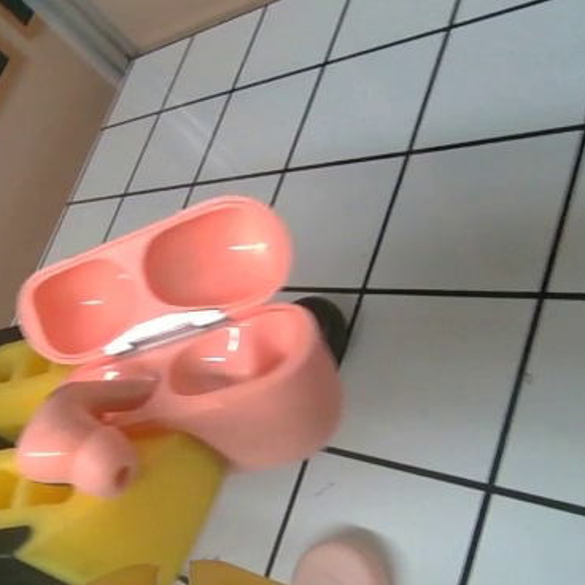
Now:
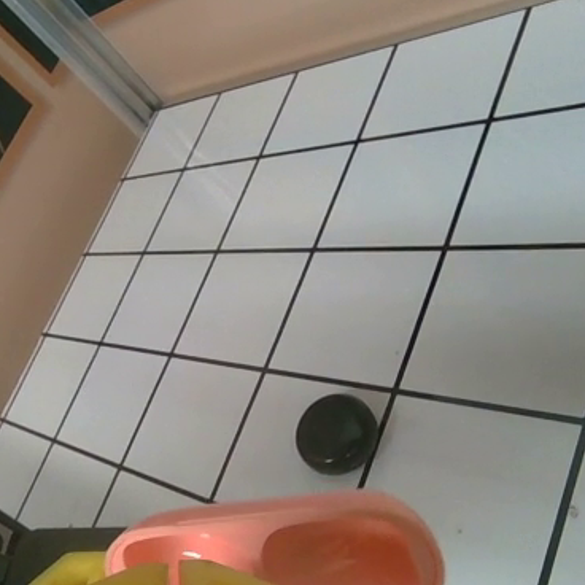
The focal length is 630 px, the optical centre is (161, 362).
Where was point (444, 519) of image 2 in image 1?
[409, 401]
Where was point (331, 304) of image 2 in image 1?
[302, 219]
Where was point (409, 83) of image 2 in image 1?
[373, 2]
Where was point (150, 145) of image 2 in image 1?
[127, 93]
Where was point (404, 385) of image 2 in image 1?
[371, 284]
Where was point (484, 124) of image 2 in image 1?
[444, 32]
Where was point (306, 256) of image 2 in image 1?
[277, 178]
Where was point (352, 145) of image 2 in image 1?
[319, 68]
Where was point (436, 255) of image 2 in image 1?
[400, 160]
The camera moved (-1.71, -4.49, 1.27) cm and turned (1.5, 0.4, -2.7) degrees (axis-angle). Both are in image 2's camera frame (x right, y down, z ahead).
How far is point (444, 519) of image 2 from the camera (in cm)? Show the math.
Match in image 1: (409, 401)
Lens distortion: small
With the camera's turn undone = (409, 401) rotated by (-1.5, -0.4, 2.7) degrees = (402, 429)
Parallax in y = 429 - 519 = -90 px
Pixels from centre = 429 - 362 = 67 px
Depth = (focal length × move down - pixels from centre × move ahead) / parallax = (630 × (-4.49) - 67 × 1.27) / (-90) = (-2828.7 - 85.09) / (-90) = -2913.79 / (-90) = 32.4 cm
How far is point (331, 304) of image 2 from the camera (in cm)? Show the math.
Match in image 1: (302, 219)
Lens distortion: small
With the camera's turn undone = (302, 219) rotated by (-1.5, -0.4, 2.7) degrees = (303, 243)
Parallax in y = 243 - 304 = -61 px
Pixels from centre = 243 - 362 = -119 px
Depth = (focal length × move down - pixels from centre × move ahead) / parallax = (630 × (-4.49) - (-119) × 1.27) / (-61) = (-2828.7 - (-151.13)) / (-61) = -2677.57 / (-61) = 43.9 cm
